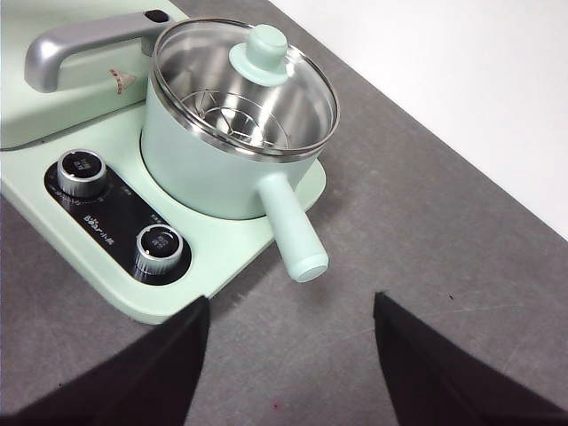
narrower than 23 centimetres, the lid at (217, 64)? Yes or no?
yes

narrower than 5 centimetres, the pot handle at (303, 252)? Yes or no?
yes

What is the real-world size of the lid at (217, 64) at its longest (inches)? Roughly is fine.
6 inches

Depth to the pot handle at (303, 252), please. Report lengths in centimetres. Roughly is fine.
28 centimetres

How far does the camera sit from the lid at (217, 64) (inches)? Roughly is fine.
14 inches

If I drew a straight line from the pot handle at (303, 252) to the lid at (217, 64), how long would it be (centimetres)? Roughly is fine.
19 centimetres

